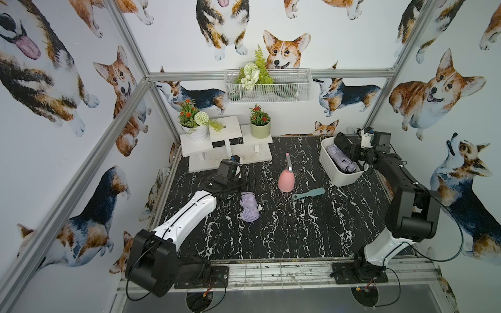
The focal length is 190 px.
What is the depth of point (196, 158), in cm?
111.5
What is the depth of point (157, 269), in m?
0.41
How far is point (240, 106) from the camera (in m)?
0.93
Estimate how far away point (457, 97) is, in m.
0.69
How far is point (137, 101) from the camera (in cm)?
85.3
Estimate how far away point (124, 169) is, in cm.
76.8
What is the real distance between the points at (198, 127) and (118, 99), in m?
0.31
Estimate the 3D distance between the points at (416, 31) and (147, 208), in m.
1.43
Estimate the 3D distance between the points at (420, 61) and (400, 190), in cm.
67.6
